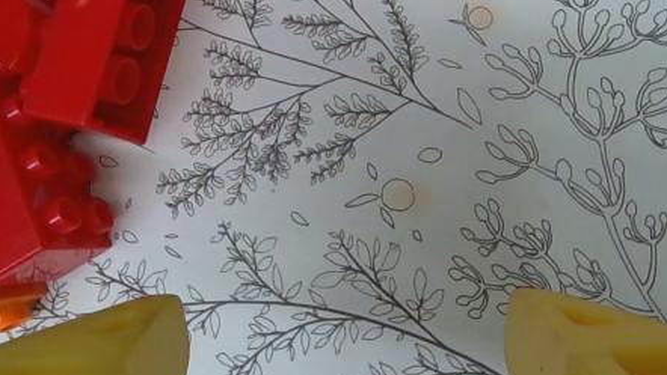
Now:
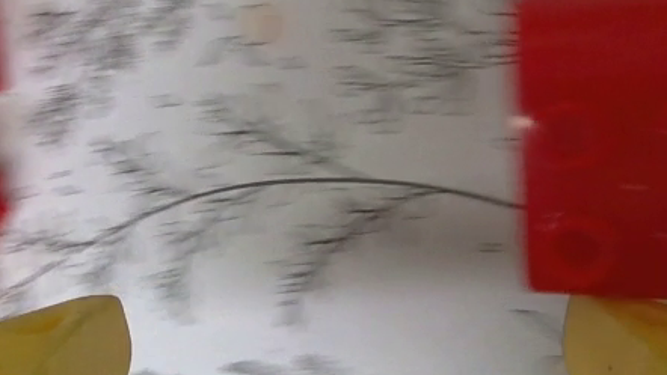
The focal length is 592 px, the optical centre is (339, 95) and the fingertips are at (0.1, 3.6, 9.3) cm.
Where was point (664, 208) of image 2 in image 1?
out of view
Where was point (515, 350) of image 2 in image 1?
out of view
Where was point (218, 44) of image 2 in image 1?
[360, 194]
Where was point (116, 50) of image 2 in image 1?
[267, 159]
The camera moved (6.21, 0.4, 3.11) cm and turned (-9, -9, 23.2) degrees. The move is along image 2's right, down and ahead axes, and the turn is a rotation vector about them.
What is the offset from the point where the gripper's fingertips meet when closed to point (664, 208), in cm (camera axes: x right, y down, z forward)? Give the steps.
Same point in image 1: out of view, so can't triangulate
Estimated depth ≈ 8.1 cm
Right of the camera = (x - centre x) · depth / focal length = (664 - 339) · 8.1 / 592 = 4.4 cm
Down from the camera = (y - centre y) · depth / focal length = (208 - 95) · 8.1 / 592 = 1.5 cm
Offset = (right, down, depth) - fingertips = (4.4, 1.5, 8.1) - (0.1, 3.6, 9.3) = (4.3, -2.1, -1.2) cm
Between the fingers? no
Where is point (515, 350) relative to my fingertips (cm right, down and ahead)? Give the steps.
Same point in image 1: out of view, so can't triangulate
Estimated depth ≈ 10.7 cm
Right of the camera = (x - centre x) · depth / focal length = (515 - 339) · 10.7 / 592 = 3.2 cm
Down from the camera = (y - centre y) · depth / focal length = (350 - 95) · 10.7 / 592 = 4.6 cm
Offset = (right, down, depth) - fingertips = (3.2, 4.6, 10.7) - (0.1, 3.6, 9.3) = (3.1, 1.0, 1.4) cm
Between the fingers? maybe
